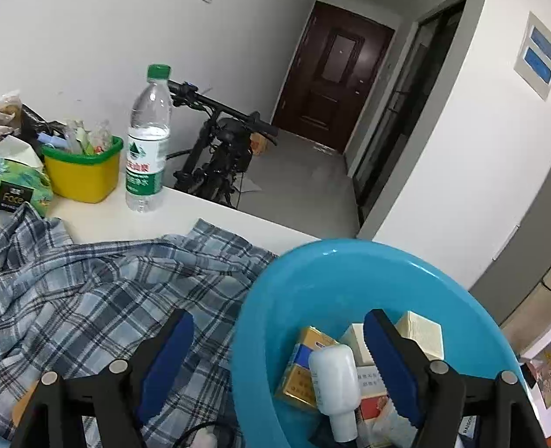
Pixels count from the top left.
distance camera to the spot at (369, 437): 16.0cm
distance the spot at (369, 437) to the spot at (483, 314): 23.1cm
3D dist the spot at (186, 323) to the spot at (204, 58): 146.6cm
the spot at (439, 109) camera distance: 116.3cm
